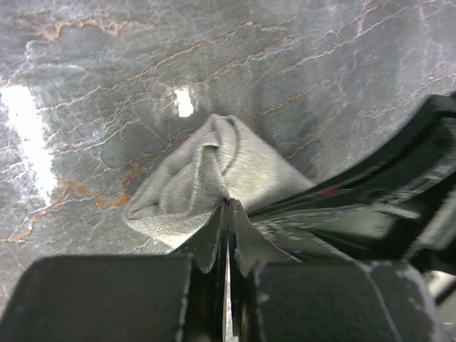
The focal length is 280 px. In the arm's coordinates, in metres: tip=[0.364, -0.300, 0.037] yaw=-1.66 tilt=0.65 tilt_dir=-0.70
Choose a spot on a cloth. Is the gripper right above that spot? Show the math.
Cloth: pixel (224, 162)
Going straight down, the gripper lands at: (212, 189)
Error right in the picture: about -0.002 m
Error up in the picture: about 0.025 m
Picture right, in the arm's axes = (cos(yaw), sin(yaw)) = (cos(-1.66), sin(-1.66)) = (-0.089, -0.996)
Picture up, in the arm's axes = (-sin(yaw), cos(yaw)) = (0.996, -0.089)
Move = error right * picture right + error up * picture up = -0.002 * (-0.089, -0.996) + 0.025 * (0.996, -0.089) = (0.025, 0.000) m
Goal = tip + move = (0.364, -0.300) + (0.025, 0.000) = (0.389, -0.300) m
Distance to move = sqrt(0.025^2 + 0.000^2) = 0.025 m
Lined up (within 0.02 m)? 0.025 >= 0.02, so no
